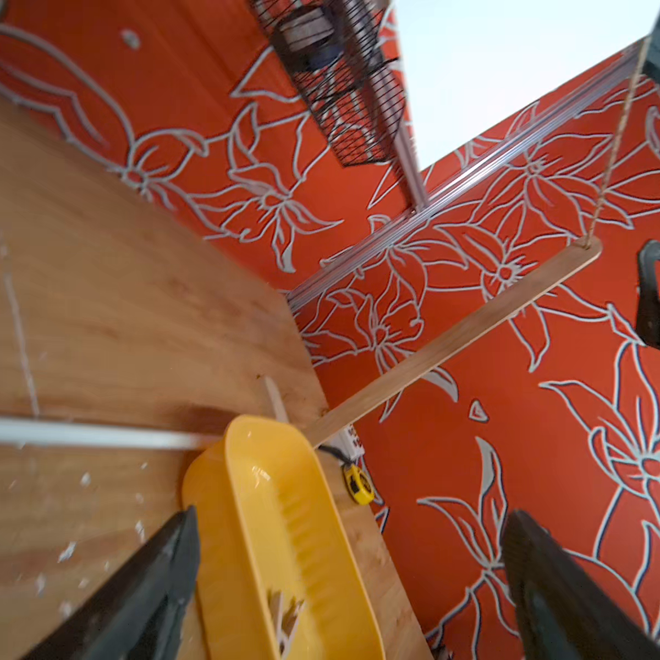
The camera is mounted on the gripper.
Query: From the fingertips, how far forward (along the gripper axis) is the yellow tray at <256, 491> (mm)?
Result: Around 221 mm
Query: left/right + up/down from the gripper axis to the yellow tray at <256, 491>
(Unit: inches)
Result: Left: 4.2 in and down: 10.0 in
